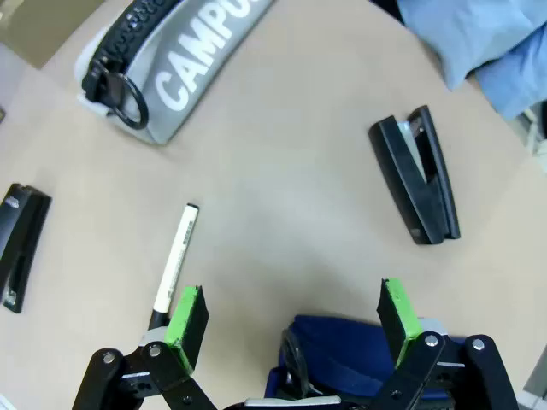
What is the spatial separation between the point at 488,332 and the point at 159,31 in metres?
0.403

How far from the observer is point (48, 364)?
21.1 cm

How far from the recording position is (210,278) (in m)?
0.237

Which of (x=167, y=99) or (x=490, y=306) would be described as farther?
(x=490, y=306)

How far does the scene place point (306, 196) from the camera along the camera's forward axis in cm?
25.1

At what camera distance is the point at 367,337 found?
23.4 cm

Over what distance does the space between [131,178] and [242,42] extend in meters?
0.158

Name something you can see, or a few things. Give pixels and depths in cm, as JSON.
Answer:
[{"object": "smooth tan worktop", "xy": [282, 196], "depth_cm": 24.9}]

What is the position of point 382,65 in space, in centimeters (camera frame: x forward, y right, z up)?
(27.2, 10.8, 14.5)

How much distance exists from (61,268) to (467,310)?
1.262 ft

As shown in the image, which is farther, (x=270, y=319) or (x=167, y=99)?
(x=270, y=319)

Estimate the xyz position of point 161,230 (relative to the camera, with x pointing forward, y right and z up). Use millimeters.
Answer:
(236, -89, -15)

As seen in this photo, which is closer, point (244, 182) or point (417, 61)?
point (244, 182)

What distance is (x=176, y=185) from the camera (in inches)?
9.48

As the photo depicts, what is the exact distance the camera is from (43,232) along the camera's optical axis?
22.3 centimetres

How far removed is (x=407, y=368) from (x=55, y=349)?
0.287 m

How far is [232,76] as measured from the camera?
254 mm

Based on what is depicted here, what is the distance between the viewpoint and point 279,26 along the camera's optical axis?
0.265m
